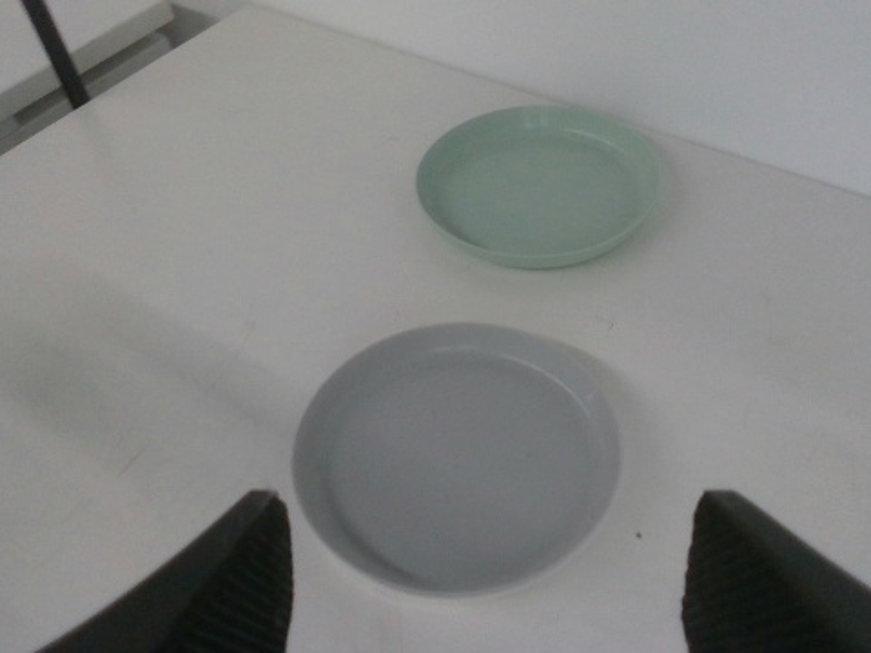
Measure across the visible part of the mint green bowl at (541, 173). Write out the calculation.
Real size ≈ 17.8 cm
Edge pixels: (418, 186), (659, 186)
Size in the image = 659 − 418 = 241 px
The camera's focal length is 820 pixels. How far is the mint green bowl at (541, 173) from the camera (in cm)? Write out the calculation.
Depth = focal length × real size / size in the image = 820 × 17.8 / 241 = 60.6 cm
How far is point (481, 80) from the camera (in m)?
0.733
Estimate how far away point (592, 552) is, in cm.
44.3
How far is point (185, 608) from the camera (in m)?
0.082
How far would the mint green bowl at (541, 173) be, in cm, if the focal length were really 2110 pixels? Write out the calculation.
Depth = focal length × real size / size in the image = 2110 × 17.8 / 241 = 155.8 cm
